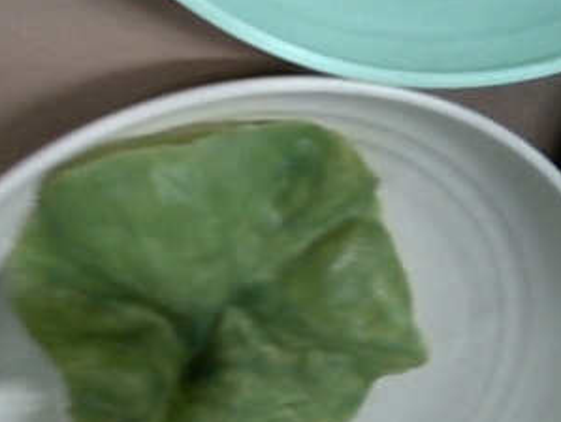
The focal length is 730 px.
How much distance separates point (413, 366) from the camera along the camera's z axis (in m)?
0.203

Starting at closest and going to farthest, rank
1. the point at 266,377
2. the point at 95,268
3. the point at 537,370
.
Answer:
the point at 95,268, the point at 266,377, the point at 537,370

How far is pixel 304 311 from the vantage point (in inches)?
7.52

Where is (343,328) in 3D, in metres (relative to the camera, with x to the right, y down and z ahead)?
(0.016, 0.031, 0.195)

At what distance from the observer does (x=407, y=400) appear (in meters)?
0.218

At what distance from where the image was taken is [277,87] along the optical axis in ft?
0.472

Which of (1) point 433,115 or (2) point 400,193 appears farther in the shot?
(2) point 400,193

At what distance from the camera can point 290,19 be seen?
5.63 inches

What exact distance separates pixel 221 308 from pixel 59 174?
0.058 metres

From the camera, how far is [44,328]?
0.559 ft

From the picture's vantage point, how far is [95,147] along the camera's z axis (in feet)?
0.477

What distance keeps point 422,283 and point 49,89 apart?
0.356 feet

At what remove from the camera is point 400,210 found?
186mm

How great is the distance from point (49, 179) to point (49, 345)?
1.81 inches

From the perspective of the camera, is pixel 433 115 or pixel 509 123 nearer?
pixel 433 115

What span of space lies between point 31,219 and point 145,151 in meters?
0.031

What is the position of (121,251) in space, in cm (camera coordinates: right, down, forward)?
(-3.7, 0.9, 16.7)

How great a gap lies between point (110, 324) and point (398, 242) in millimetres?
76

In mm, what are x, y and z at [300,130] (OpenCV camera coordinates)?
(4, -18, 165)

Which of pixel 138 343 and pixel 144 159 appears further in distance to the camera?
pixel 138 343

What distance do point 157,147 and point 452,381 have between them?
0.118 meters

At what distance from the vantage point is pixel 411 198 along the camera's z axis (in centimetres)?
18.4

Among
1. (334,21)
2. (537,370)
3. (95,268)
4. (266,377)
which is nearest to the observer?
(334,21)
